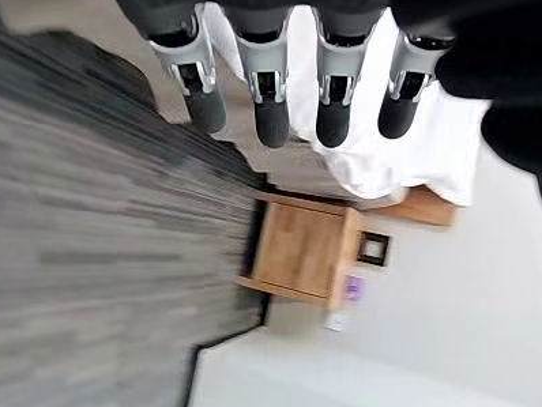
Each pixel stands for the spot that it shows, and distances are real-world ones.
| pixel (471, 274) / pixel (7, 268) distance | 4.8 ft |
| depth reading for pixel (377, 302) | 5.5 ft |
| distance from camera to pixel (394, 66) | 0.5 ft |
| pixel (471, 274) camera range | 5.2 ft |
